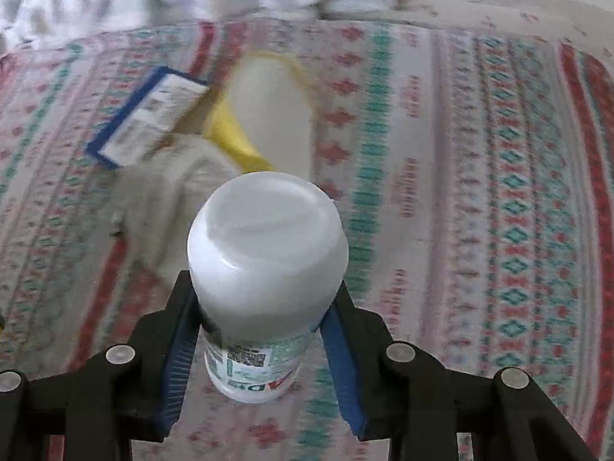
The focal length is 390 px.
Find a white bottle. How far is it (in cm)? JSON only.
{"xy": [268, 237], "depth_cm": 8.9}
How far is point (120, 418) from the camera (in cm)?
6.0
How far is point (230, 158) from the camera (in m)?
0.18
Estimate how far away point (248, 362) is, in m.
0.11
